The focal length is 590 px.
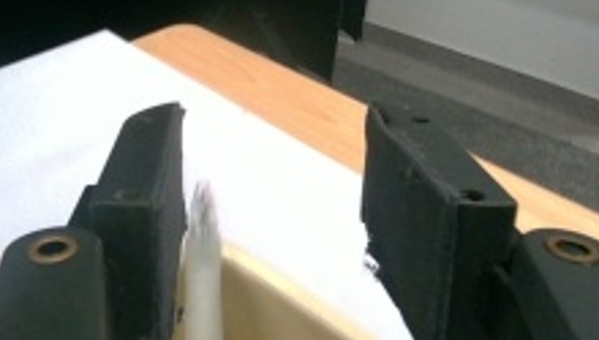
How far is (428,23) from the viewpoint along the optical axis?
1818 millimetres

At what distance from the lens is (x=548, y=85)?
166.9 centimetres

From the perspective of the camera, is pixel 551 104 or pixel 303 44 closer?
pixel 303 44

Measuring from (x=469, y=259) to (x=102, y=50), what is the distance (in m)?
0.503

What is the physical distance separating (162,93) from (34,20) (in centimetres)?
50.5

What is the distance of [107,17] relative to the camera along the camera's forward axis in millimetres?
967

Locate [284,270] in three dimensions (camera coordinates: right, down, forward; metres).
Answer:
(-0.009, 0.054, 0.331)

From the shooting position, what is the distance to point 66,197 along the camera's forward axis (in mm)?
366

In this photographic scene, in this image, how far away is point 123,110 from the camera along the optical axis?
448 mm

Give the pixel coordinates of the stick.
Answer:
[200,270]

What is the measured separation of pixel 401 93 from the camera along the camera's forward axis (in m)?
1.744

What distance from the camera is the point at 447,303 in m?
0.081

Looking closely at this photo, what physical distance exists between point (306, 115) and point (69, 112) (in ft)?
0.617

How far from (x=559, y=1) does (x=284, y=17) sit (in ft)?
2.334

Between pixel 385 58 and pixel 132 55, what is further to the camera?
pixel 385 58

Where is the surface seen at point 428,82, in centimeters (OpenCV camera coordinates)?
(37.5, -26.1, 179.6)

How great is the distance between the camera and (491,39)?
5.618 feet

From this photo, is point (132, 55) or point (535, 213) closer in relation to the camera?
point (535, 213)
